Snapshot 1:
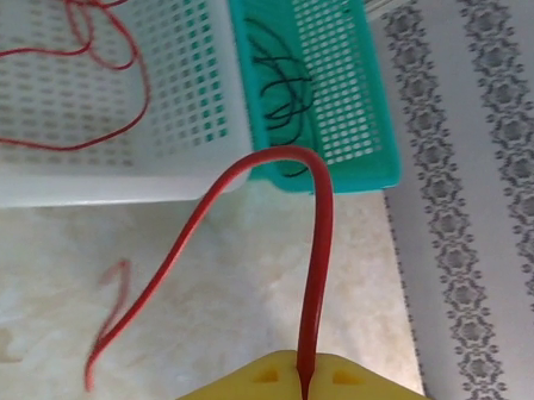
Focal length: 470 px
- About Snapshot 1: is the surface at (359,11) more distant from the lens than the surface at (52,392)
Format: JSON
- {"value": true}
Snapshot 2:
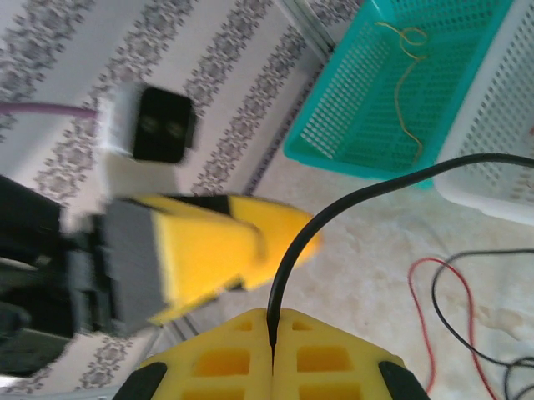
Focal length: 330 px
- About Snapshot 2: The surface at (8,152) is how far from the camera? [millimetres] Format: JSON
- {"value_mm": 540}
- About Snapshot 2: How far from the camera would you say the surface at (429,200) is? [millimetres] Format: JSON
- {"value_mm": 462}
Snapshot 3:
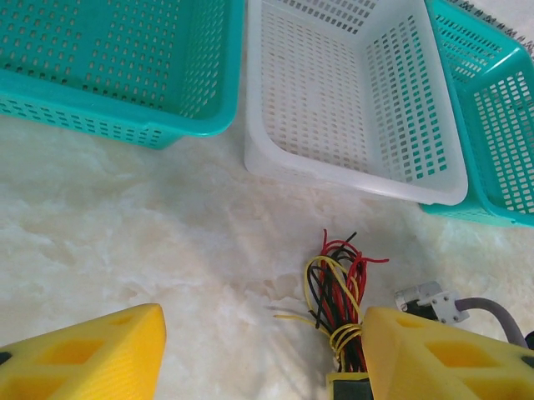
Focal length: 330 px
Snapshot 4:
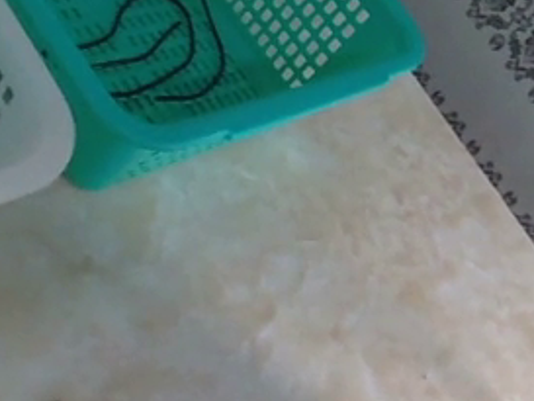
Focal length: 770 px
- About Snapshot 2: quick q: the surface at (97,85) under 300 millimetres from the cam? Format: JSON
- {"value": false}
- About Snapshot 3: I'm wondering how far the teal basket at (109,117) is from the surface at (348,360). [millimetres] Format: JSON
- {"value_mm": 295}
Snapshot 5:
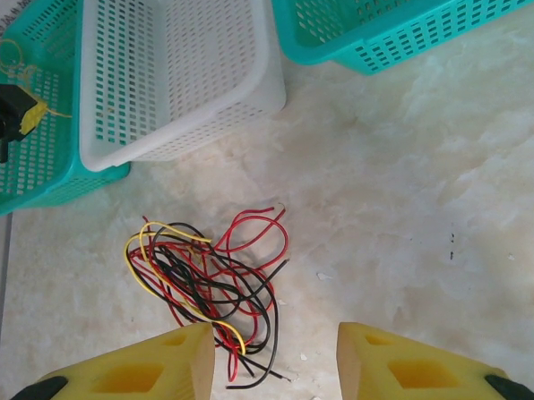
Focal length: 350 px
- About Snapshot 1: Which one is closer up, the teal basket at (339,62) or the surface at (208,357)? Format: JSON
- {"value": "surface at (208,357)"}
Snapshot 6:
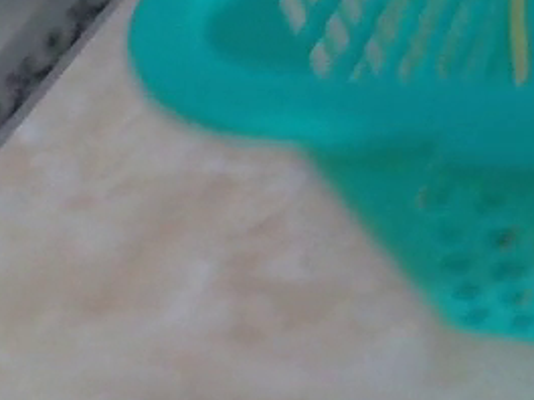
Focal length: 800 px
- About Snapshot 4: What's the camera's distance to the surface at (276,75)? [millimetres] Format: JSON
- {"value_mm": 578}
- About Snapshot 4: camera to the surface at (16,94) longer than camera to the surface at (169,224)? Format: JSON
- {"value": false}
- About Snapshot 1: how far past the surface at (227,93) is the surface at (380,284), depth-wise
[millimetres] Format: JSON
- {"value_mm": 300}
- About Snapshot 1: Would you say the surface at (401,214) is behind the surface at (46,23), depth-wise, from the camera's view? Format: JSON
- {"value": true}
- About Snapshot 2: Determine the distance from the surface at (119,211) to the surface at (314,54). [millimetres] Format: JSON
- {"value_mm": 831}
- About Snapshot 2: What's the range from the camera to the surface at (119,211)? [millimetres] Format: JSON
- {"value_mm": 134}
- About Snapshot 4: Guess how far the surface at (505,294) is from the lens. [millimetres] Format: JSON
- {"value_mm": 603}
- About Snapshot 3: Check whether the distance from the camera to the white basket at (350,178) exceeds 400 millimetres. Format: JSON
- {"value": false}
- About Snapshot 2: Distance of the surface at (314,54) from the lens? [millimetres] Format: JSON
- {"value_mm": 845}
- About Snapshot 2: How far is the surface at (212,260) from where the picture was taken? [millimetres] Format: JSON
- {"value_mm": 120}
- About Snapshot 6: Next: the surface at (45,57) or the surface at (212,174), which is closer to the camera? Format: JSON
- {"value": "surface at (212,174)"}
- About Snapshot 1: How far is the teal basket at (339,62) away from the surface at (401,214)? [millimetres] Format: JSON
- {"value_mm": 316}
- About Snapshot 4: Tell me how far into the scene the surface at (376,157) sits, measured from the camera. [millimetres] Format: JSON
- {"value_mm": 611}
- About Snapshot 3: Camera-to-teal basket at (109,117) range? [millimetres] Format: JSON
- {"value_mm": 215}
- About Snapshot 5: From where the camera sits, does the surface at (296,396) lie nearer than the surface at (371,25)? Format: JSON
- {"value": false}
